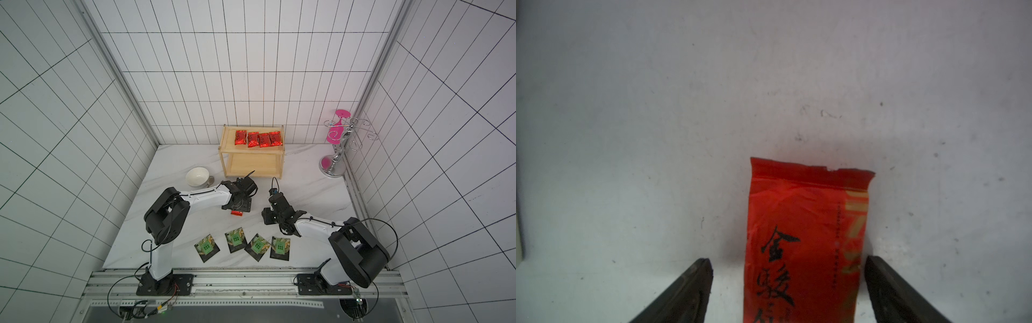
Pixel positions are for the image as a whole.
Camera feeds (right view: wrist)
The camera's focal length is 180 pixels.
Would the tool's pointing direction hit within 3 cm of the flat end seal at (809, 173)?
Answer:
No
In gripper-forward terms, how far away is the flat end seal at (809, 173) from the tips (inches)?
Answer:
0.3 in
